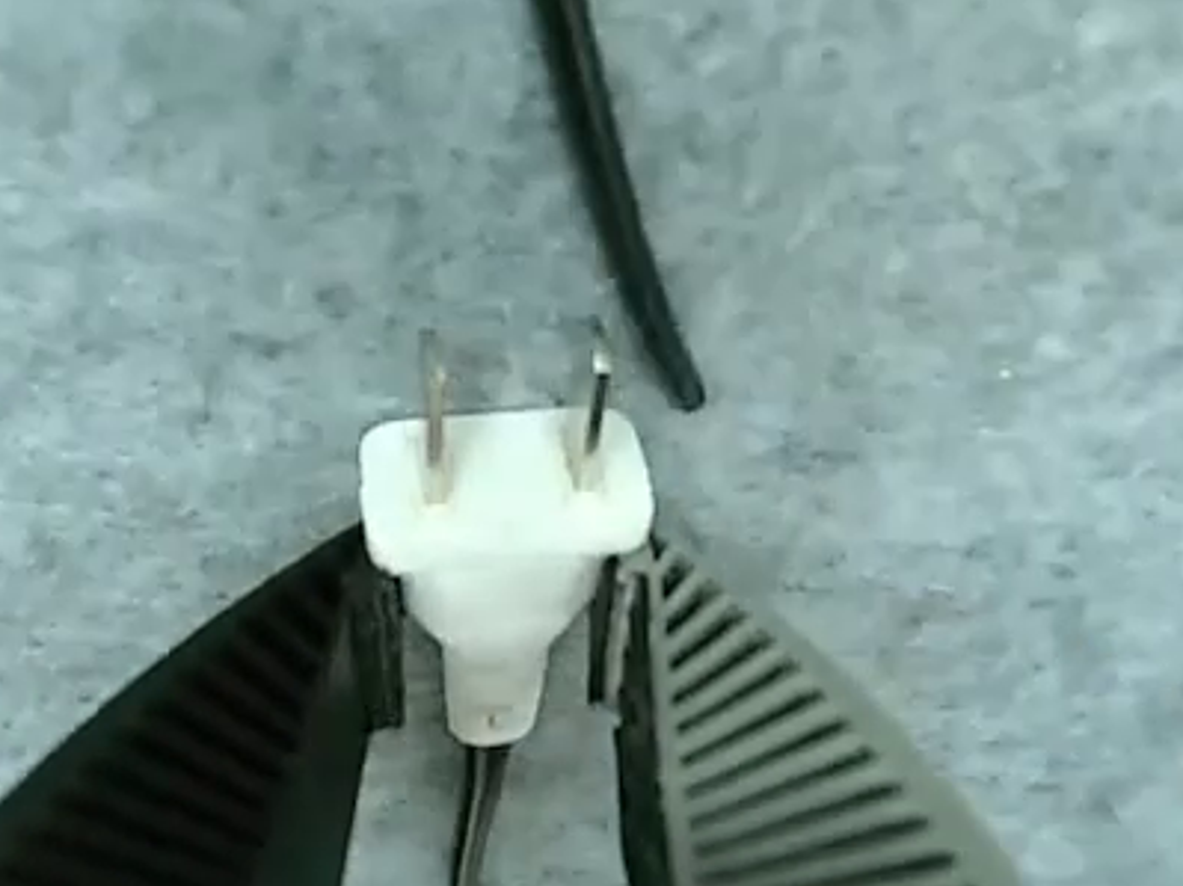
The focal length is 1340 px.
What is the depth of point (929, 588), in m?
0.111
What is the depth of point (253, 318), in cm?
8.6
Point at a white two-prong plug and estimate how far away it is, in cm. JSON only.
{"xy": [496, 514], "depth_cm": 9.7}
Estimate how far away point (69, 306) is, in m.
0.085
